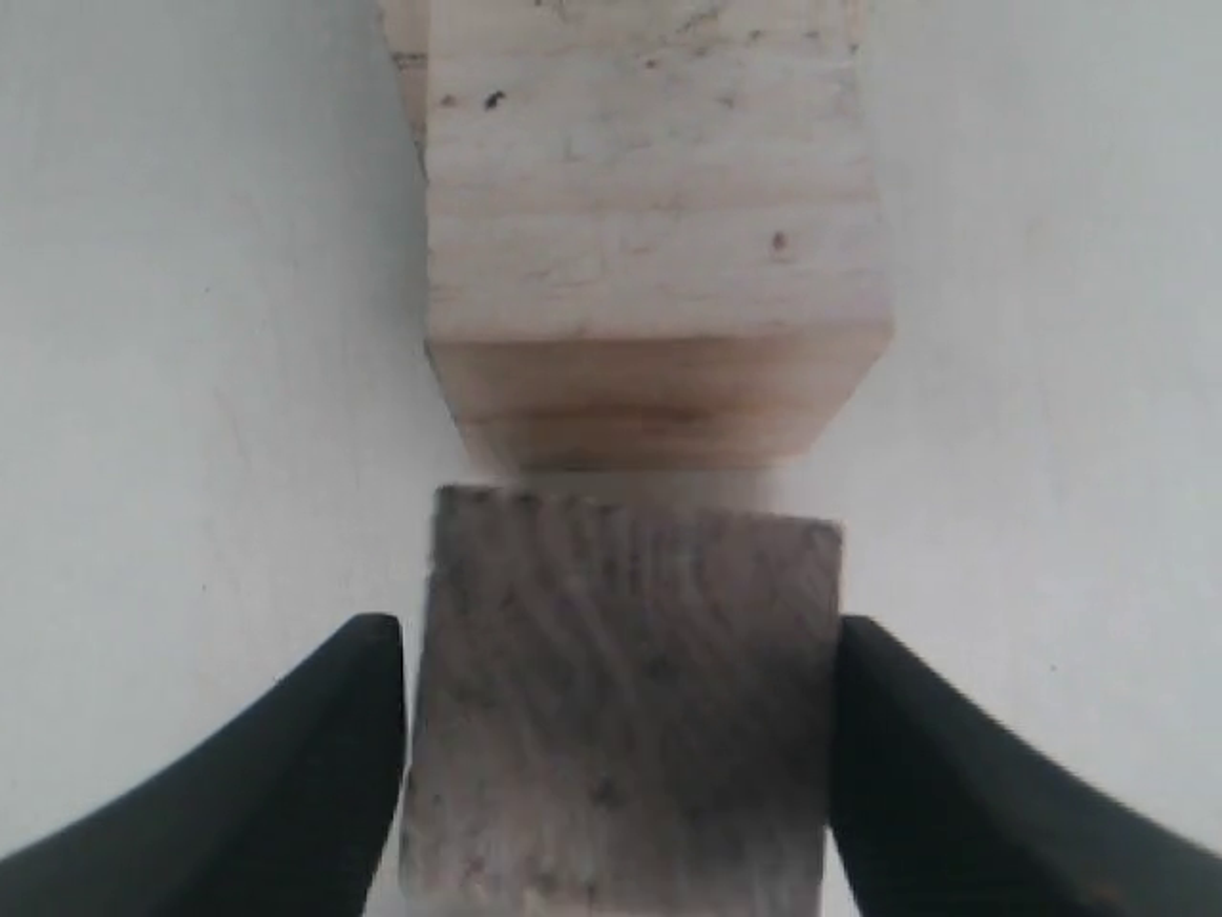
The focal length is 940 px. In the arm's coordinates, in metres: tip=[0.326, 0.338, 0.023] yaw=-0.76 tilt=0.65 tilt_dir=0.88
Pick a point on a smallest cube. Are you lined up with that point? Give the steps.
Smallest cube: pixel (621, 709)
Where the gripper would land if lowered vertically: (603, 672)
Gap right in the picture ≈ 0.002 m
Gap up in the picture ≈ -0.005 m
Picture right, in the arm's axes = (cos(yaw), sin(yaw)) = (cos(-0.76), sin(-0.76)) = (0.725, -0.689)
Picture up, in the arm's axes = (-sin(yaw), cos(yaw)) = (0.689, 0.725)
Move = gap right · picture right + gap up · picture up = 0.002 · (0.725, -0.689) + (-0.005) · (0.689, 0.725) = (-0.002, -0.005) m
Goal = tip + move = (0.326, 0.338) + (-0.002, -0.005) = (0.324, 0.333) m
Distance to move = √((-0.002)² + (-0.005)²) = 0.005 m
Lined up (within 0.02 m)? 0.005 < 0.02, so yes
